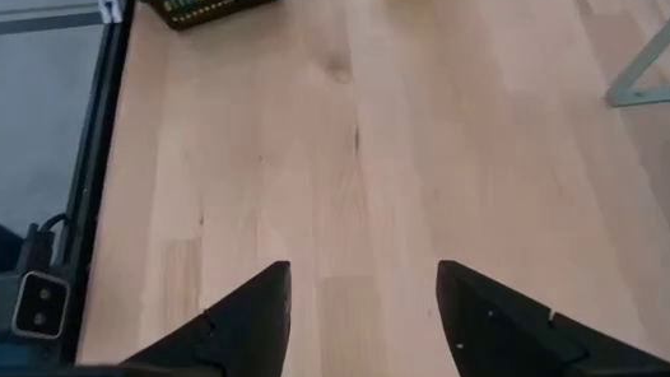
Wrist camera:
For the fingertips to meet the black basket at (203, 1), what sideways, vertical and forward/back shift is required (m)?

left by 0.141, up by 0.106 and forward by 0.370

